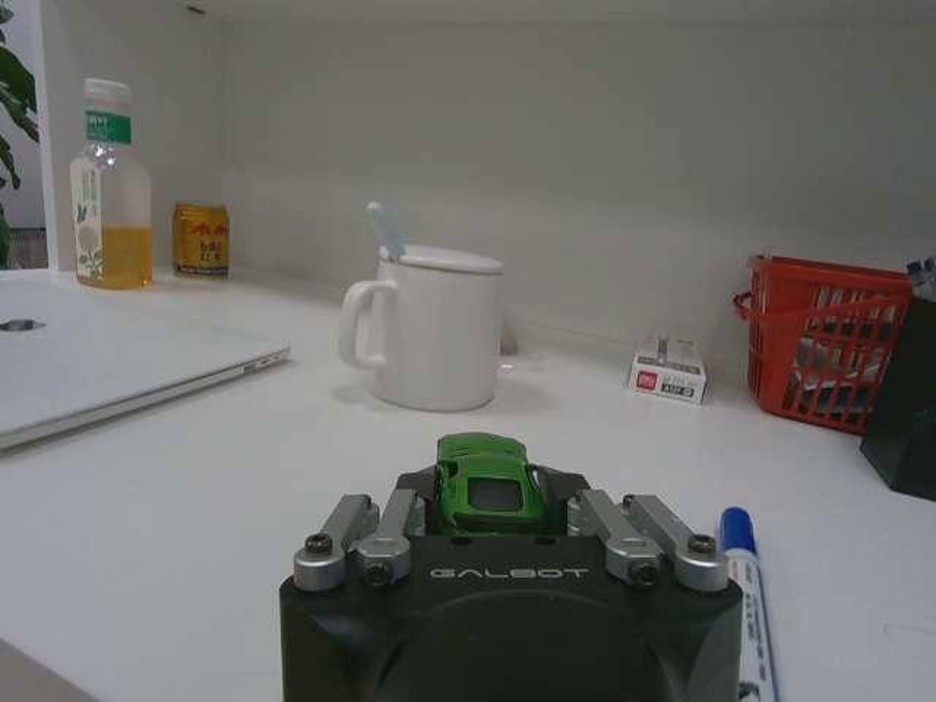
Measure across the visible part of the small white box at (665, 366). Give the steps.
Physical span: about 5.6 cm
Edge pixels: (633, 360), (705, 375)
Span in pixels = sqrt((705 - 633)^2 + (375 - 360)^2) = 74 px
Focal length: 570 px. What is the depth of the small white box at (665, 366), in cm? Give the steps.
Depth = focal length * physical span / span in pixels = 570 * 5.6 / 74 = 43.1 cm
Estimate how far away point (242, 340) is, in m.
0.421
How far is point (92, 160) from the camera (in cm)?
55.1
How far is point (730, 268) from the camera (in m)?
0.584
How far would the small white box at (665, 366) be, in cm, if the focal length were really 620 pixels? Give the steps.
Depth = focal length * physical span / span in pixels = 620 * 5.6 / 74 = 46.9 cm
